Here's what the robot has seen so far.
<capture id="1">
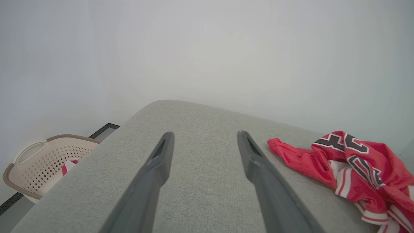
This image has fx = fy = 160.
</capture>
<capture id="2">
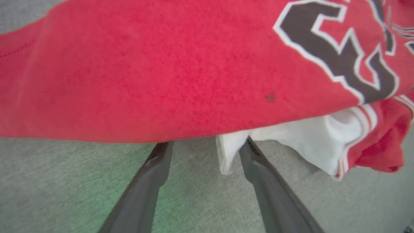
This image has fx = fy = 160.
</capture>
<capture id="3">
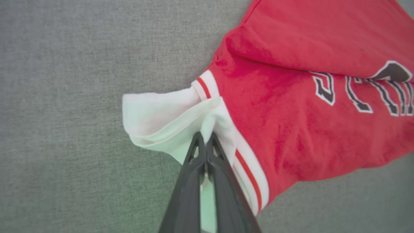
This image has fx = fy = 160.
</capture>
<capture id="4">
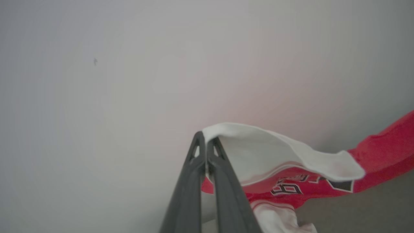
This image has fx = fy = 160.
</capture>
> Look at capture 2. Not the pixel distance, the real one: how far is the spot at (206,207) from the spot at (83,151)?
Around 90 mm.
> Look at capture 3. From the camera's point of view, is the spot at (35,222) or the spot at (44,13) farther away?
The spot at (44,13) is further.
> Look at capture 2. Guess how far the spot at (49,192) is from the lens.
About 93 mm.
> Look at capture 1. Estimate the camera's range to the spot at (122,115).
The depth is 806 mm.
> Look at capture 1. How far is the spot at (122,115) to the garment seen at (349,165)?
~868 mm
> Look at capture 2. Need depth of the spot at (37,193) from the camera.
Around 91 mm.
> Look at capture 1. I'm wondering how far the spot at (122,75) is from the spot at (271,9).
Estimated: 616 mm.
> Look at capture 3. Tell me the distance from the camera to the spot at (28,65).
Approximately 116 mm.
